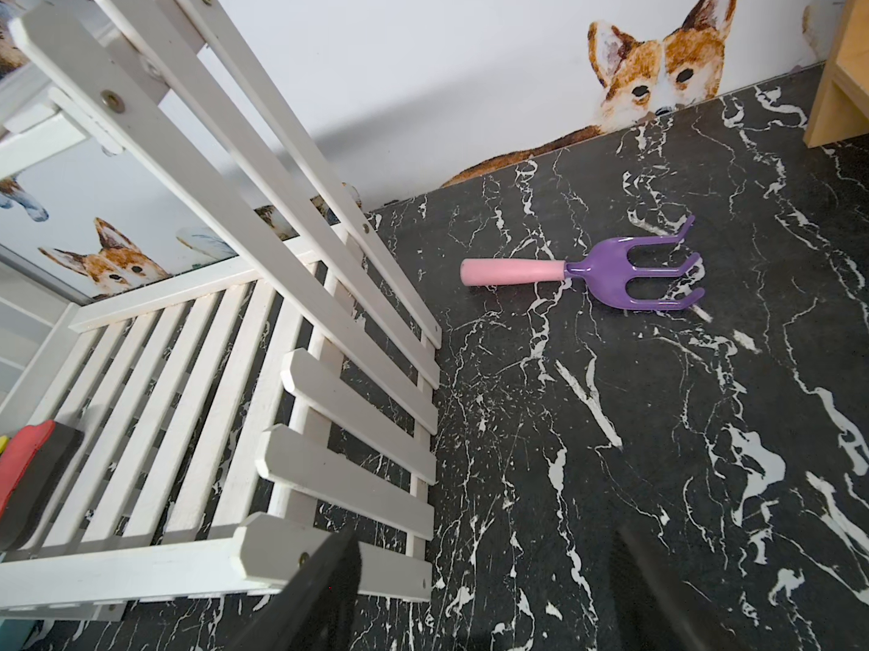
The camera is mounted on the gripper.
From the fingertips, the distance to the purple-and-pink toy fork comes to 294 mm.
